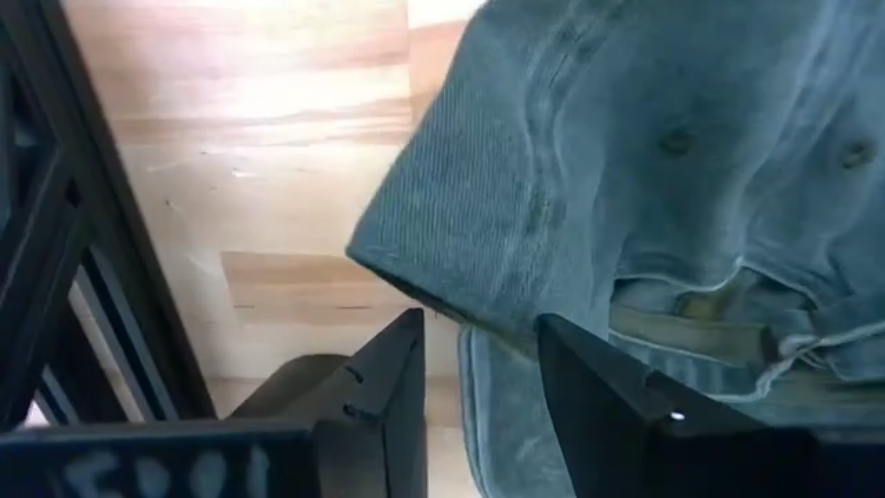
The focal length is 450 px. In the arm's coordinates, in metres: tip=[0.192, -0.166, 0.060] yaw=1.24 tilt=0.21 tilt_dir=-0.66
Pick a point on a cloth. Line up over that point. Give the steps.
Cloth: pixel (631, 188)
Going straight down, the gripper lands at: (487, 330)
Error right in the image ~ 0.043 m
Error up in the image ~ 0.019 m
Image right, in the arm's axes = (cos(yaw), sin(yaw)) = (cos(1.24), sin(1.24)) = (0.325, 0.946)
Image up, in the arm's axes = (-sin(yaw), cos(yaw)) = (-0.946, 0.325)
Move = error right * image right + error up * image up = 0.043 * (0.325, 0.946) + 0.019 * (-0.946, 0.325) = (-0.004, 0.047) m
Target = tip + move = (0.192, -0.166) + (-0.004, 0.047) = (0.188, -0.119) m
Length of the move = sqrt((-0.004)**2 + 0.047**2) = 0.047 m
Lined up before moving (within 0.02 m)? 0.047 >= 0.02, so no
